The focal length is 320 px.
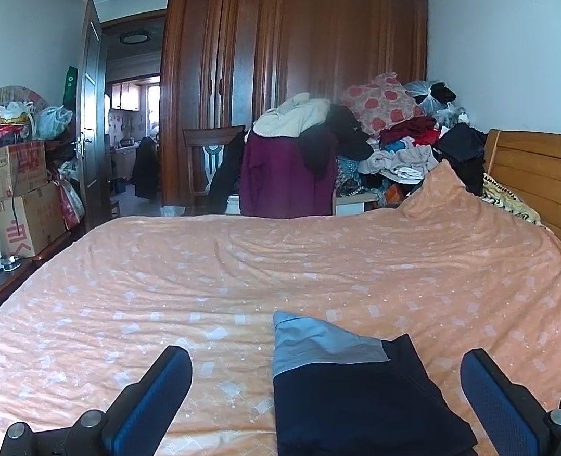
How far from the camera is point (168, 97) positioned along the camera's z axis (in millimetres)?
2097

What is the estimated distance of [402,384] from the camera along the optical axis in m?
0.434

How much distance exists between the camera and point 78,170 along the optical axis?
206.5 cm

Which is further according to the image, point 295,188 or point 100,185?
point 100,185

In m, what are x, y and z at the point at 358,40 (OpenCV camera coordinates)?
(0.520, -1.417, 2.045)

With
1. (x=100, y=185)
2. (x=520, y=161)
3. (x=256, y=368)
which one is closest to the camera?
(x=256, y=368)

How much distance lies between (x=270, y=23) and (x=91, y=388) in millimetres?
2340

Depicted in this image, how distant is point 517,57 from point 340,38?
127.6 centimetres

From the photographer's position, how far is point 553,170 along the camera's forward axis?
97.2 centimetres

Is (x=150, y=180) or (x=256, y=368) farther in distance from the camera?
(x=150, y=180)

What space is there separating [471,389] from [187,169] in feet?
7.635

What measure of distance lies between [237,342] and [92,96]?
281.3cm

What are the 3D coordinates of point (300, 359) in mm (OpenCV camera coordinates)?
(29, 221, 509)

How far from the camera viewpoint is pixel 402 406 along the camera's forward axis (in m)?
0.390

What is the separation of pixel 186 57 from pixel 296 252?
5.908 ft

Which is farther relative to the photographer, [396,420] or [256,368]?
[256,368]

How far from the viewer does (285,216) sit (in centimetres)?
173.1

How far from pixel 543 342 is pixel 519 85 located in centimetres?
137.3

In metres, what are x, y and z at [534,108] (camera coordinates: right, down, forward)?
(1.170, -0.619, 1.094)

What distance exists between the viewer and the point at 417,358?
505mm

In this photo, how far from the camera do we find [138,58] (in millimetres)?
4471

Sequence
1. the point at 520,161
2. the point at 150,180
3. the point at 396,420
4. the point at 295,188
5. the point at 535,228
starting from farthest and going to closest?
the point at 150,180, the point at 295,188, the point at 520,161, the point at 535,228, the point at 396,420

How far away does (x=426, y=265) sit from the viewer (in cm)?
89.3
